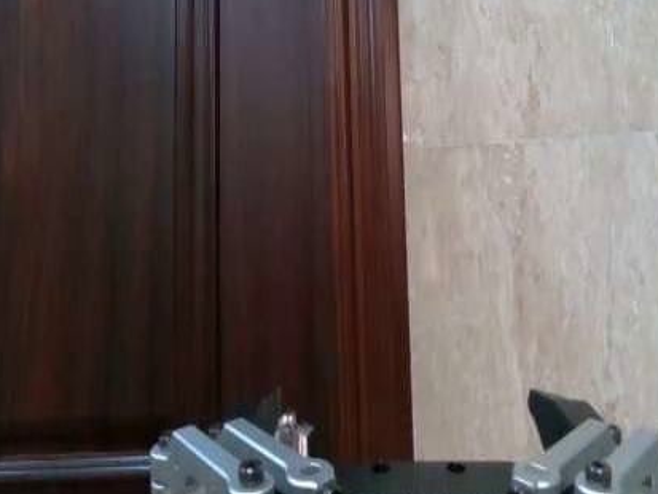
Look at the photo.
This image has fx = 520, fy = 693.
the surface at (583, 247) depth value ... 14.3 inches.
closest between the surface at (239, 99) and the surface at (507, 391) ... The surface at (507, 391).
the surface at (155, 82) vs the surface at (654, 322) closest ... The surface at (654, 322).
camera depth of the surface at (230, 105) ... 20.4 inches.
the surface at (467, 402) depth from viewpoint ... 14.6 inches.
the surface at (155, 82) / the surface at (654, 322) distance ... 18.7 inches.
range the surface at (230, 105) to the surface at (467, 402) ... 12.2 inches.
3D distance between the surface at (507, 391) and the surface at (583, 247) ... 3.8 inches.
